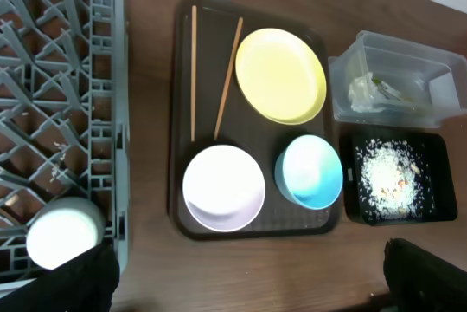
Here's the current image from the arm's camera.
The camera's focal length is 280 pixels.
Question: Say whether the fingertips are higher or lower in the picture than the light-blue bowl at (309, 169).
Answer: The fingertips are lower in the picture.

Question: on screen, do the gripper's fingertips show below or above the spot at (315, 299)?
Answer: In the photo, the gripper's fingertips are above the spot at (315, 299).

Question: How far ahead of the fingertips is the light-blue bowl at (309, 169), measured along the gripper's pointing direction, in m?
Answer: 0.363 metres in the pointing direction.

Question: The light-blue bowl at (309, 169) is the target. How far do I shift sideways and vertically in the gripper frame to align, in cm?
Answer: It's 10.9 centimetres right and 16.5 centimetres down.

